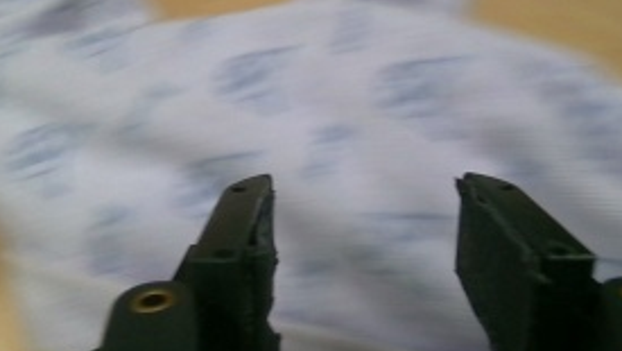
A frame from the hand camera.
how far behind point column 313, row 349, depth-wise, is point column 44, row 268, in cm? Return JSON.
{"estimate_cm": 3.0}

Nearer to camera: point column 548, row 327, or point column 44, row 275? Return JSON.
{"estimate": "point column 548, row 327"}

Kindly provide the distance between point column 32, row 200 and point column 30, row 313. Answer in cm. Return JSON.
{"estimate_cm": 4.1}

